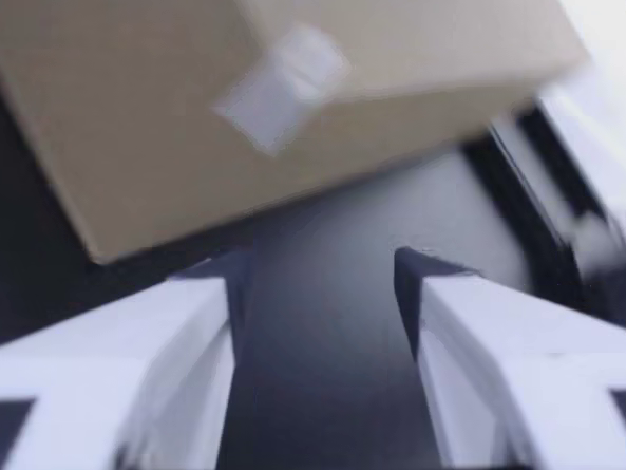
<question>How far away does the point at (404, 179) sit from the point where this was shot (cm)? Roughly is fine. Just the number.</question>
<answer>47</answer>
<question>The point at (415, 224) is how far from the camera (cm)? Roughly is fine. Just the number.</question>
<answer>46</answer>
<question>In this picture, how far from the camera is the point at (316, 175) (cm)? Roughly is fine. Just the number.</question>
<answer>35</answer>
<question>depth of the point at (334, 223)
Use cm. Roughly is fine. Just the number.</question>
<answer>39</answer>
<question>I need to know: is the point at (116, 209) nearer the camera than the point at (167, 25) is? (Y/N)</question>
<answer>N.</answer>
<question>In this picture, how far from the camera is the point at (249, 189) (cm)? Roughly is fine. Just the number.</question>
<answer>29</answer>
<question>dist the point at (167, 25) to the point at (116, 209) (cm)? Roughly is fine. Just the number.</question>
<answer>8</answer>
